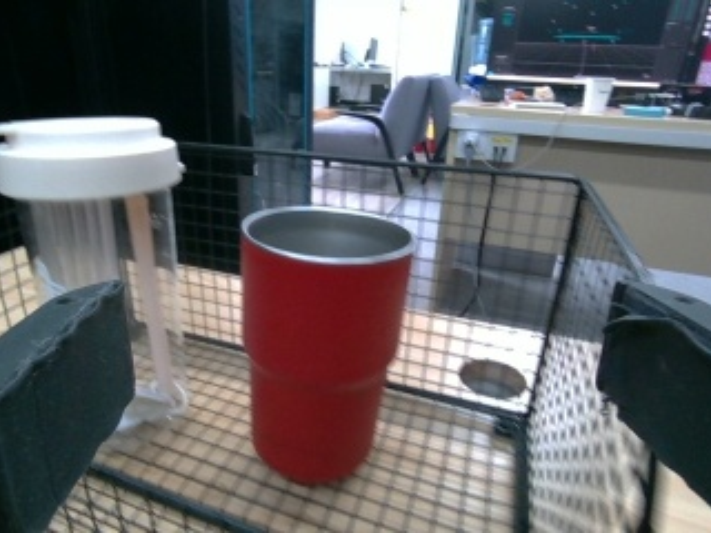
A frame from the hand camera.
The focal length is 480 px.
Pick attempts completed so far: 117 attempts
How far is the white lid at (89,167) to the red metal cup at (325,334)? A rough figure will do.
About 126 mm.
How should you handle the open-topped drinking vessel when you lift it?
Grip it around its sides and keep it upright in case there is liquid inside.
How far into the scene is the white lid at (89,167), counting from the camera? A rough figure will do.
About 203 mm.
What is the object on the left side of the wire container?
A clear container with a white lid
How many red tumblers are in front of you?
Just one
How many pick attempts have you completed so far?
117 attempts
depth of the red metal cup at (325,334)
A rough figure will do.
About 211 mm.
